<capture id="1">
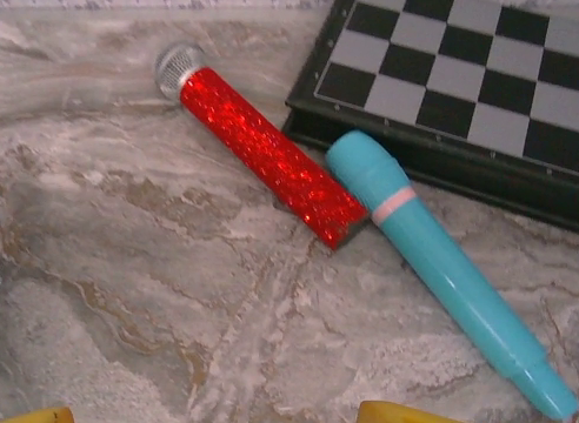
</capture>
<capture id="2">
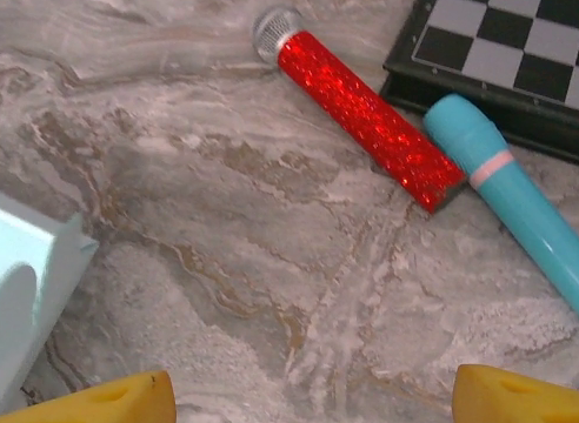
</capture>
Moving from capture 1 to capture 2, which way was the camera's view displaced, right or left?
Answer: Left.
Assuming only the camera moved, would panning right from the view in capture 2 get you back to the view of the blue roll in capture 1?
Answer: Yes.
